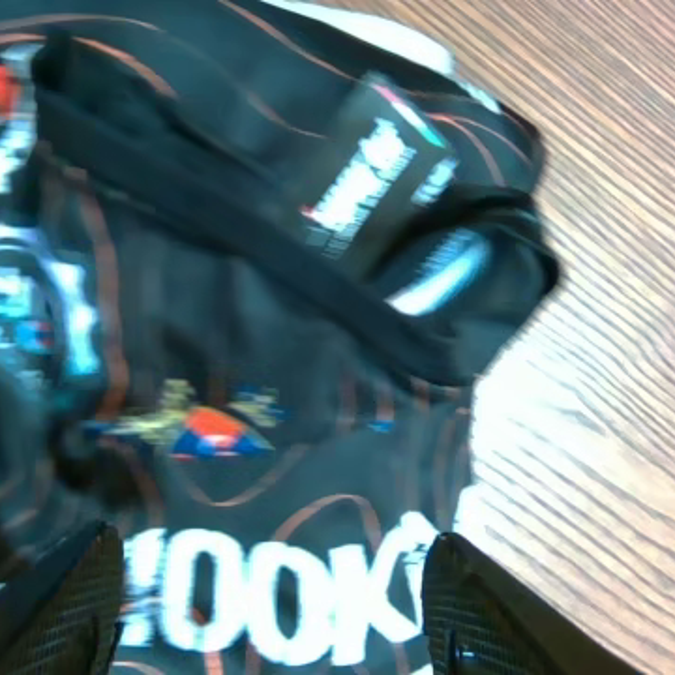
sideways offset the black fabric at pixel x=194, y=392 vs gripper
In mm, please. Left: 21mm
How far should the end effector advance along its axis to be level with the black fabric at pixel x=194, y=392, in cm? 6.3cm
